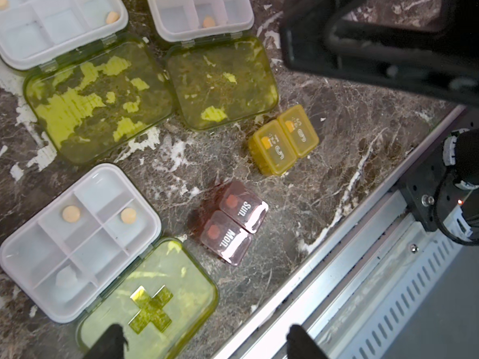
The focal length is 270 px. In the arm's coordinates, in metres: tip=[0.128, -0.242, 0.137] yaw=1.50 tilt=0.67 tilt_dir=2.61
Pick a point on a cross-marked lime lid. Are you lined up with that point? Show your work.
Cross-marked lime lid: at (149, 313)
Going straight down, the gripper lands at: (150, 273)
Offset right in the picture ≈ 0.000 m
Offset up in the picture ≈ -0.029 m
Picture right, in the arm's axes = (cos(yaw), sin(yaw)) = (cos(1.50), sin(1.50)) = (0.071, 0.997)
Picture up, in the arm's axes = (-sin(yaw), cos(yaw)) = (-0.997, 0.071)
Move = offset right × picture right + offset up × picture up = 0.000 × (0.071, 0.997) + (-0.029) × (-0.997, 0.071) = (0.029, -0.002) m
Goal = tip + move = (0.128, -0.242) + (0.029, -0.002) = (0.157, -0.244) m
Length of the move = √(0.029² + (-0.002)²) = 0.029 m
Lined up (within 0.02 m)? 0.029 ≥ 0.02, so no
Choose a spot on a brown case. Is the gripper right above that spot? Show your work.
Brown case: at (231, 222)
Going straight down, the gripper lands at: (150, 273)
Offset right in the picture ≈ 0.061 m
Offset up in the picture ≈ 0.036 m
Picture right, in the arm's axes = (cos(yaw), sin(yaw)) = (cos(1.50), sin(1.50)) = (0.071, 0.997)
Picture up, in the arm's axes = (-sin(yaw), cos(yaw)) = (-0.997, 0.071)
Move = offset right × picture right + offset up × picture up = 0.061 × (0.071, 0.997) + 0.036 × (-0.997, 0.071) = (-0.032, 0.063) m
Goal = tip + move = (0.128, -0.242) + (-0.032, 0.063) = (0.096, -0.179) m
Length of the move = √((-0.032)² + 0.063²) = 0.071 m
Lined up (within 0.02 m)? 0.071 ≥ 0.02, so no
